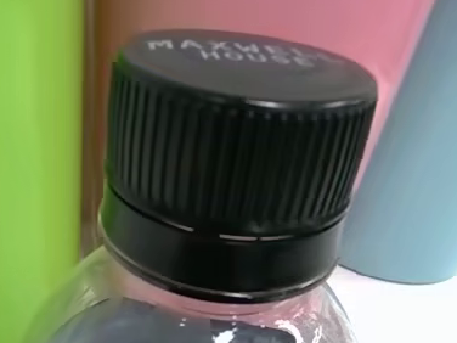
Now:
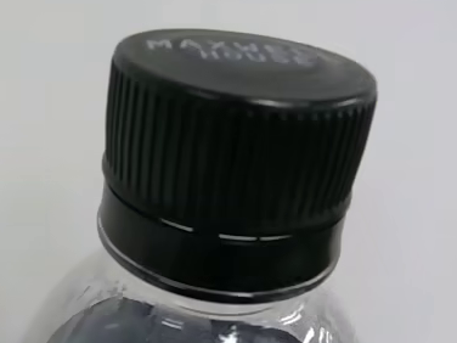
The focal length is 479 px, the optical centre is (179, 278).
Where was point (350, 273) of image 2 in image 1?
out of view
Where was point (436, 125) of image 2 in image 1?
out of view
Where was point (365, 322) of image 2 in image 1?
out of view
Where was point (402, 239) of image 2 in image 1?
out of view
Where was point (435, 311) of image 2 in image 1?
out of view
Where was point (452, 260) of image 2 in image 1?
out of view
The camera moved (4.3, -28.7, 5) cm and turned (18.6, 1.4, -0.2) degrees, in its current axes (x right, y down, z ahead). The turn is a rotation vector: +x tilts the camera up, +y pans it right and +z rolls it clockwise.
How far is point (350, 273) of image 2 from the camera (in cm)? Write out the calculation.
Match in image 1: out of view, so can't triangulate
Depth by eye ≈ 28.4 cm
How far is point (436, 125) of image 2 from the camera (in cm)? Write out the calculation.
Match in image 1: out of view, so can't triangulate
Depth by eye ≈ 26.7 cm
